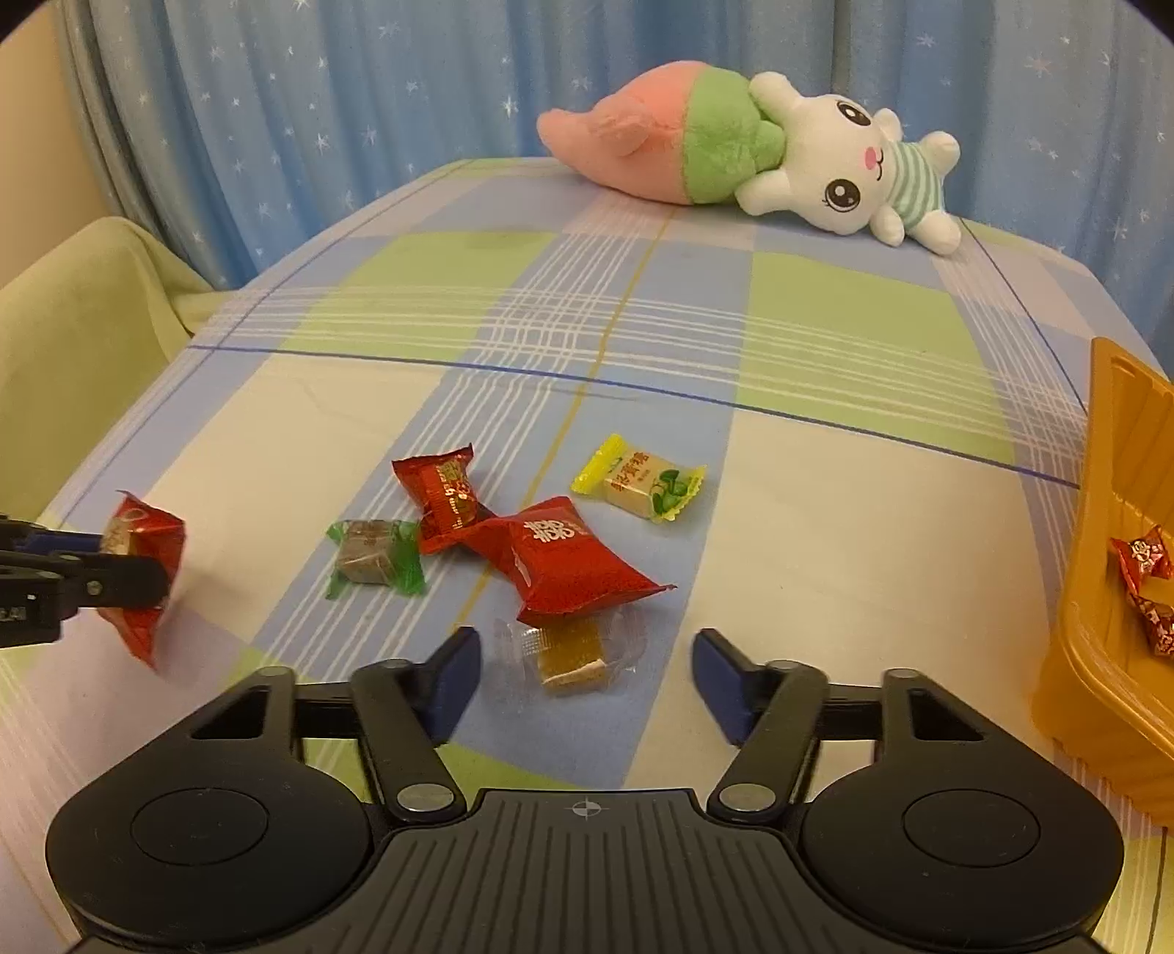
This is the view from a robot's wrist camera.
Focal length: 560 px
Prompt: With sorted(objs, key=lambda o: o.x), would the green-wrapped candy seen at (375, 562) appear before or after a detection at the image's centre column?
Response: before

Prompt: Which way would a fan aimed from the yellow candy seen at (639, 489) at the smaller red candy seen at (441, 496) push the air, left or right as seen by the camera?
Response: left

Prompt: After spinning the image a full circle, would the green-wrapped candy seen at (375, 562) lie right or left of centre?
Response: left

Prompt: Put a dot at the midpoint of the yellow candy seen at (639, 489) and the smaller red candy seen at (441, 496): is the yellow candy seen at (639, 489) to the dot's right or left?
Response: right

